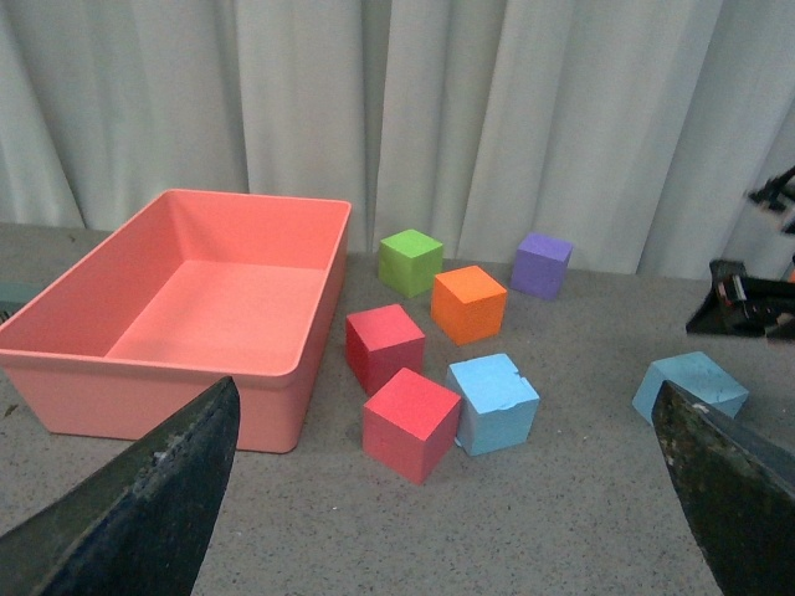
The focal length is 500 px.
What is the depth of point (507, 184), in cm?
65.4
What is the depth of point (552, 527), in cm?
38.1
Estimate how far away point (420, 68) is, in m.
0.573
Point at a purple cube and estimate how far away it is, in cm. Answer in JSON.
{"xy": [542, 255], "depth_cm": 62.9}
